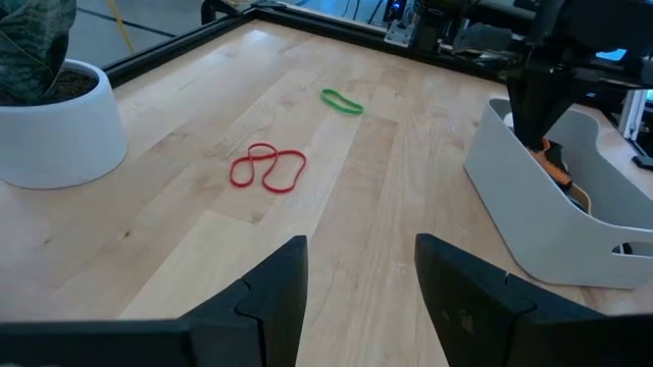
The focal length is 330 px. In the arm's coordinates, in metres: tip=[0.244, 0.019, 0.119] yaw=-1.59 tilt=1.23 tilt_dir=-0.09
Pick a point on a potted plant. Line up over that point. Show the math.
Potted plant: pixel (62, 137)
Going straight down, the gripper lands: below the image
Gap right in the image ≈ -0.201 m
Gap up in the image ≈ 0.144 m
Image right, in the arm's axes = (cos(yaw), sin(yaw)) = (cos(-1.59), sin(-1.59)) = (-0.019, -1.000)
Image up, in the arm's axes = (-sin(yaw), cos(yaw)) = (1.000, -0.019)
Move = gap right × image right + gap up × image up = -0.201 × (-0.019, -1.000) + 0.144 × (1.000, -0.019) = (0.148, 0.198) m
Target = tip + move = (0.244, 0.019) + (0.148, 0.198) = (0.392, 0.217) m
Length of the move = √(0.148² + 0.198²) = 0.247 m
Lined up to begin with (within 0.02 m)? 0.247 ≥ 0.02, so no
